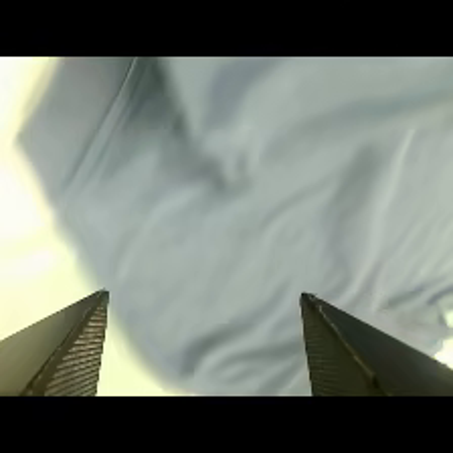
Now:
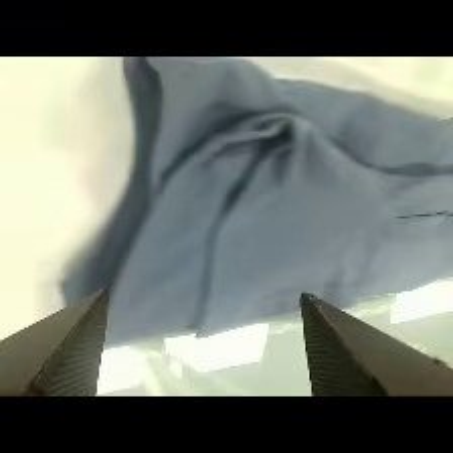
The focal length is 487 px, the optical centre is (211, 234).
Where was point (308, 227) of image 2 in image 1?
out of view
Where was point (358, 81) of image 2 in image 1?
out of view
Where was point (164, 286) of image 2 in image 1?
[219, 124]
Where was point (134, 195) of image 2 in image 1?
out of view
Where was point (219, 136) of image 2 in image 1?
out of view
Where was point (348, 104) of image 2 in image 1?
out of view
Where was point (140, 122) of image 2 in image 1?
out of view
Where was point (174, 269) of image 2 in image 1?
[233, 98]
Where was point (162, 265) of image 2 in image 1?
[211, 92]
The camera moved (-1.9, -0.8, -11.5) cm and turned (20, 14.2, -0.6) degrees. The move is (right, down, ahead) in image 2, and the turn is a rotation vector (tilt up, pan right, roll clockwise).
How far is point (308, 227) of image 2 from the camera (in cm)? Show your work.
Match in image 1: out of view, so can't triangulate
Estimated depth ≈ 38.8 cm
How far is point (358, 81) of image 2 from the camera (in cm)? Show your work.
Match in image 1: out of view, so can't triangulate
Estimated depth ≈ 35.8 cm
